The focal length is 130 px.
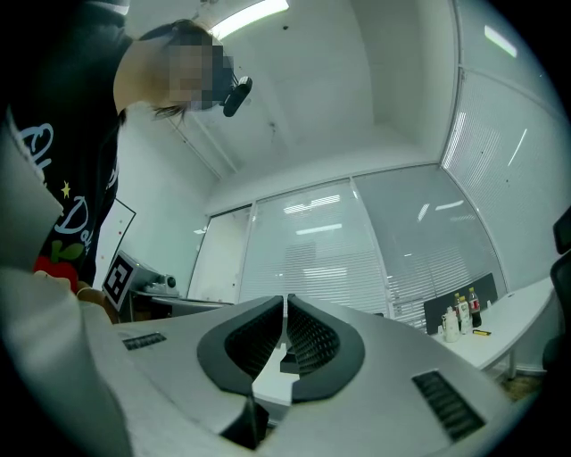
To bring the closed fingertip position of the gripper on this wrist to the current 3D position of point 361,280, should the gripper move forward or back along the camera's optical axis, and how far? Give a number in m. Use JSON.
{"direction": "forward", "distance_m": 0.769}

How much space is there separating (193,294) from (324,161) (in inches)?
98.72

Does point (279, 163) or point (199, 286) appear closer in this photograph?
point (199, 286)

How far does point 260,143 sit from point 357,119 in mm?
1776

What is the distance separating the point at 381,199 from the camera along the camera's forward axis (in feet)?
3.69

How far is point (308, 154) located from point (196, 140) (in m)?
2.02

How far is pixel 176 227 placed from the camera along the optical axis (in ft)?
4.95

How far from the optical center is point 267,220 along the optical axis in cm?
154.9

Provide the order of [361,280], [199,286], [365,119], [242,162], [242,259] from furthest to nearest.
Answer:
[242,162] > [365,119] > [199,286] > [242,259] > [361,280]

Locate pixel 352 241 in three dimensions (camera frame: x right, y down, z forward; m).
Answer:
(0.559, 0.113, 1.054)

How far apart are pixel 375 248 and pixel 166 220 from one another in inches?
90.57

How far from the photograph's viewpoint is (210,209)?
6.925 ft

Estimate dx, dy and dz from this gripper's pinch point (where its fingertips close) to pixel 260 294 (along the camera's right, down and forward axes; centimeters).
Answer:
(-21.3, 54.0, 100.1)

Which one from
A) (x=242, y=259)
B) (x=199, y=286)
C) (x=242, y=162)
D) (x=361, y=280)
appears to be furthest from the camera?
(x=242, y=162)

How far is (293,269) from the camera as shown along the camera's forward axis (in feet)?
3.71

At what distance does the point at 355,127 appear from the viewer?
1.90m

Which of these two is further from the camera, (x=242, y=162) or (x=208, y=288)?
(x=242, y=162)

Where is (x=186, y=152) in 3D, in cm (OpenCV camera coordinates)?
(-168.4, -127.8, 178.7)

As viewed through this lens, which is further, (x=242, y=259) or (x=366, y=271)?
(x=242, y=259)

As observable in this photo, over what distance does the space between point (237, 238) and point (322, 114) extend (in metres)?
2.37

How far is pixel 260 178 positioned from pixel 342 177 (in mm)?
1213

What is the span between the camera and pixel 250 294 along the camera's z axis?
3.741 ft

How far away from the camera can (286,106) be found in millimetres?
1743

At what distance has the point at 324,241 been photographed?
1157 mm

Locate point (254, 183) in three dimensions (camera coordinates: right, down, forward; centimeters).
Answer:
(-48.0, -68.4, 198.5)

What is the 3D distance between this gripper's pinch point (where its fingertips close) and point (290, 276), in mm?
1063

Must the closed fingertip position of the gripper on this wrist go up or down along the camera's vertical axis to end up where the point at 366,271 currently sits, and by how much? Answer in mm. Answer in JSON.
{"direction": "down", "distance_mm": 275}
